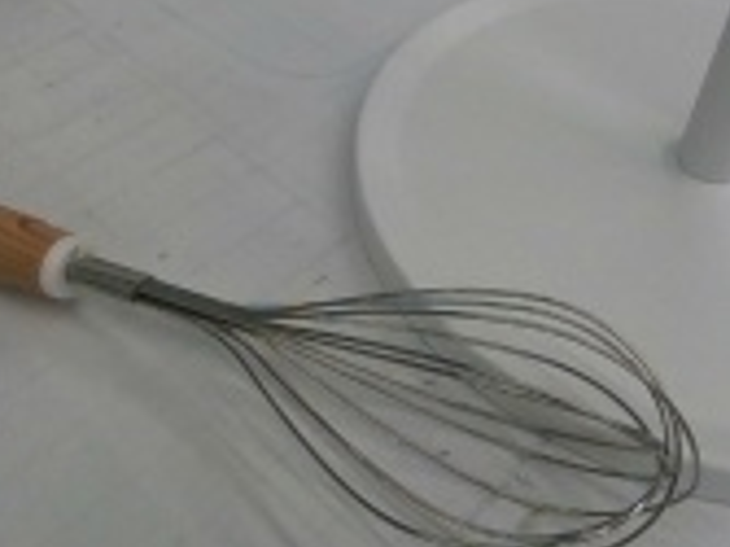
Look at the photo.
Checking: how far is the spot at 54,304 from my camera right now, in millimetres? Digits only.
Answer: 248
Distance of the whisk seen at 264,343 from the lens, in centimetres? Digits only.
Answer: 24.3
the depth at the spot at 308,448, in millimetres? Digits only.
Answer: 223
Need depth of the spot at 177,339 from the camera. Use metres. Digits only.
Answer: 0.242
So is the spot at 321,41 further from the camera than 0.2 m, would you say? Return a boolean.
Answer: True
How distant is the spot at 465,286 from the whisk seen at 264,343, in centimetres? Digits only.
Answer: 5.3
